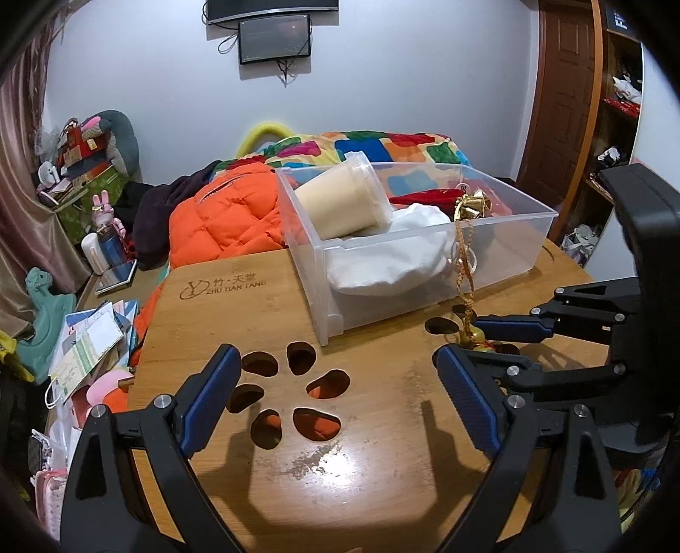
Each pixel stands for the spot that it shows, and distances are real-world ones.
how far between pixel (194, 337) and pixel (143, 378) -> 5.4 centimetres
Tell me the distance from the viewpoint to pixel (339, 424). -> 12.9 centimetres
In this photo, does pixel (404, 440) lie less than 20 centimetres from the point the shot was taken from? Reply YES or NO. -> YES
